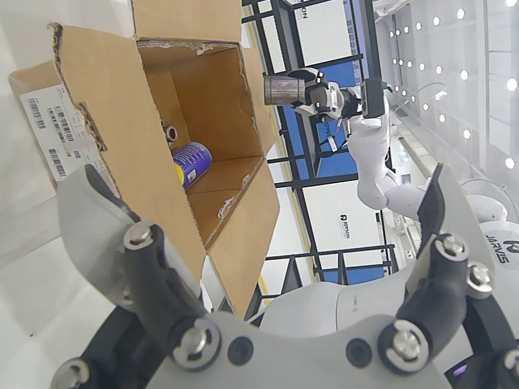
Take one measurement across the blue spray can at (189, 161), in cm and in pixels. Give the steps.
Physical span ~ 6.0 cm
Edge pixels: (177, 149), (202, 175)
Span in the image = sqrt((202 - 177)**2 + (175 - 149)**2) = 36 px
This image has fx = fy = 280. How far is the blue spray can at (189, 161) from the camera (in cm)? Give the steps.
Depth = focal length * physical span / span in the image = 280 * 6.0 / 36 = 46.7 cm
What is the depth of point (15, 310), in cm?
24.5
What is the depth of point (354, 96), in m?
0.576
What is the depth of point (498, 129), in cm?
478.5
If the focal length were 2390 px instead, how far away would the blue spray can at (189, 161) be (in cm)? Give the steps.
Depth = focal length * physical span / span in the image = 2390 * 6.0 / 36 = 398.3 cm
